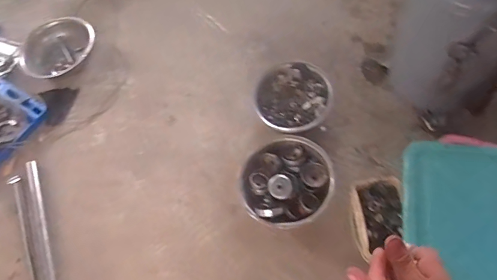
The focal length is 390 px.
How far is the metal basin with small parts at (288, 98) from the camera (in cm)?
170.5
